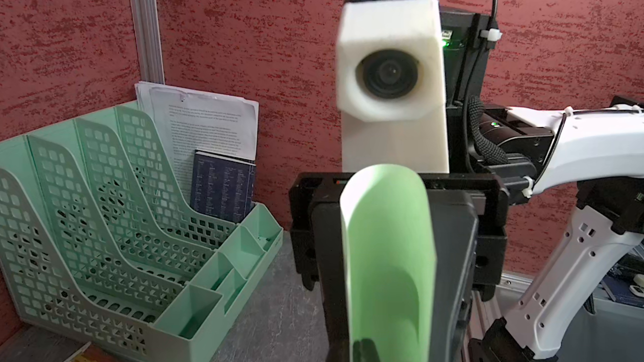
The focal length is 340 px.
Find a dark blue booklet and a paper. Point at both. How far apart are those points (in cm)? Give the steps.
Dark blue booklet: pixel (223, 176), depth ≈ 70.9 cm
Paper: pixel (210, 122), depth ≈ 70.2 cm
Gap in the image plane ≈ 10.8 cm
Depth gap = 70.9 − 70.2 = 0.7 cm
Distance = √(gap in the image plane² + depth gap²) = √(10.8² + 0.7²) = 10.8 cm
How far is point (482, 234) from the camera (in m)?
0.161
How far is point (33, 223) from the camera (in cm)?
45.5
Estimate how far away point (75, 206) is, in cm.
53.9
